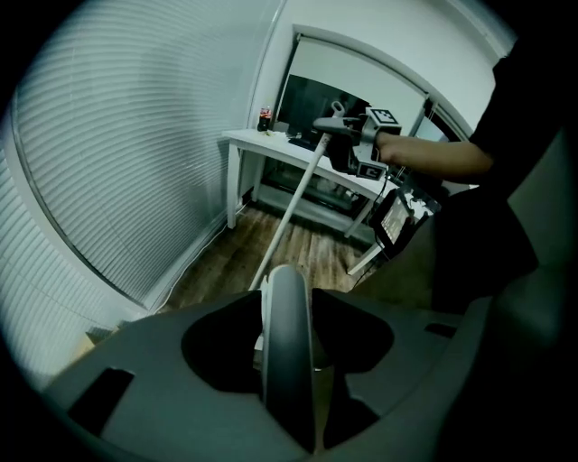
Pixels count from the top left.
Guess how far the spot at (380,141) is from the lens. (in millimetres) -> Approx. 210 mm
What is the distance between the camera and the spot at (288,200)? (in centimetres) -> Approx. 155.7 cm
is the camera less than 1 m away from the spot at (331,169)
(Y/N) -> Y
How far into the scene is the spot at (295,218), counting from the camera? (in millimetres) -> Approx. 1457 mm
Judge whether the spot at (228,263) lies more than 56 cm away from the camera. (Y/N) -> Y
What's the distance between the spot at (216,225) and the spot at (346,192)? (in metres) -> Approx. 2.100 m
